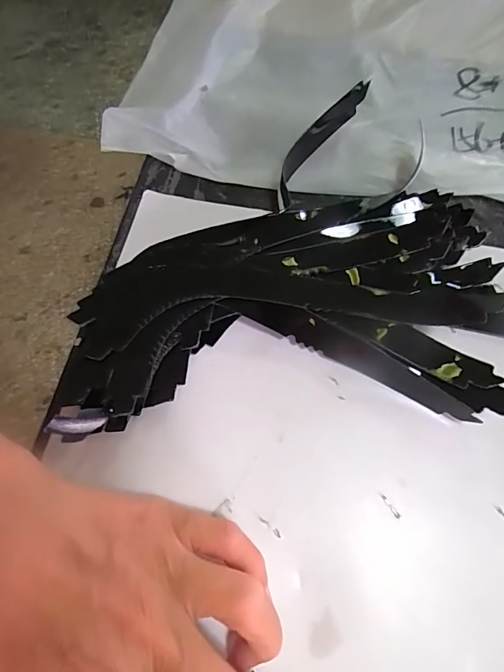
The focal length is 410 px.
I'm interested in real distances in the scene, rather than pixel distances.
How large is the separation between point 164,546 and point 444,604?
0.126m

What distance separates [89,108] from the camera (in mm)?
1502

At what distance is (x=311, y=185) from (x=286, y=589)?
23.0 cm

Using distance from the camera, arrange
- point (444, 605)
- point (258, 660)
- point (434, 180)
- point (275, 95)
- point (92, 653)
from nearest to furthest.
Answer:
point (92, 653), point (258, 660), point (444, 605), point (434, 180), point (275, 95)

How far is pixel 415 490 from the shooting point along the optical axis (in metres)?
0.198

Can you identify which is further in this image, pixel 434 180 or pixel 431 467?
pixel 434 180

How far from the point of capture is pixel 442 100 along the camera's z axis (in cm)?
29.4

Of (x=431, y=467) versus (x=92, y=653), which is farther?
(x=431, y=467)

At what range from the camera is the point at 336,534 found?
0.191 meters

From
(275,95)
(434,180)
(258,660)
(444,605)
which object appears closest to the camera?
(258,660)

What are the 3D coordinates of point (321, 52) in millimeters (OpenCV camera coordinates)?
(53, -214, 307)

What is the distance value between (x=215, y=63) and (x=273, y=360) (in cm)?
22.2

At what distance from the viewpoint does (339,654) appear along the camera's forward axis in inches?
6.84

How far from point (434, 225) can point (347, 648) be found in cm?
21.8

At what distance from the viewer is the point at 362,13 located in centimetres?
31.7

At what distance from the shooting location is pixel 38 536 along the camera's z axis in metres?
0.149

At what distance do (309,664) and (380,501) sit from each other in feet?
0.242

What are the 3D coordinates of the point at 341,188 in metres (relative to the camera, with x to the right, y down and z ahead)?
(0.059, -0.096, 0.267)

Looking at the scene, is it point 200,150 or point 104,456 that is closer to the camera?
point 104,456

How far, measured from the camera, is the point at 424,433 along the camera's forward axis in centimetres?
20.6

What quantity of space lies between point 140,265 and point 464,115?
0.825 feet

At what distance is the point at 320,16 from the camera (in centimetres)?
31.6

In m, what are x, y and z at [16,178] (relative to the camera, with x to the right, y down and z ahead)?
(-0.763, -0.512, 1.319)
